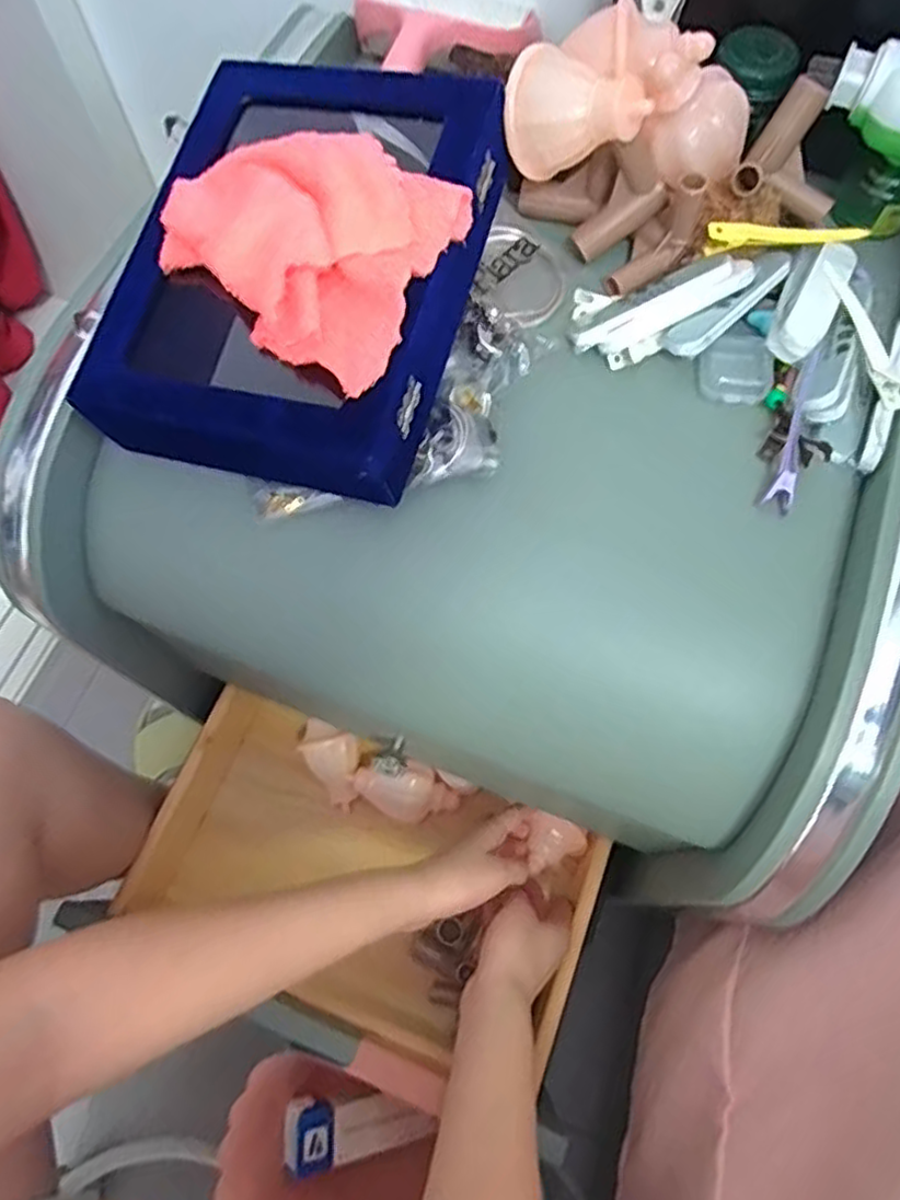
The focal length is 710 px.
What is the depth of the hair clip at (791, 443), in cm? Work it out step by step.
Edge pixels: (818, 352), (775, 505)
True span ~ 7.6 cm
Span in the image = sqrt((818 - 775)**2 + (505 - 352)**2) = 159 px
Distance from the camera = focal length * true span / span in the image = 710 * 7.6 / 159 = 33.9 cm
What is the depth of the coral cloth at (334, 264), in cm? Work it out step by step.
Edge pixels: (173, 183), (405, 312)
True span ~ 11.6 cm
Span in the image = sqrt((405 - 173)**2 + (312 - 183)**2) = 265 px
Distance from the camera = focal length * true span / span in the image = 710 * 11.6 / 265 = 31.1 cm
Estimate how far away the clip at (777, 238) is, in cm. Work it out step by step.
Edge pixels: (704, 243), (870, 229)
True span ~ 8.6 cm
Span in the image = sqrt((870 - 704)**2 + (243 - 229)**2) = 167 px
Distance from the camera = focal length * true span / span in the image = 710 * 8.6 / 167 = 36.6 cm
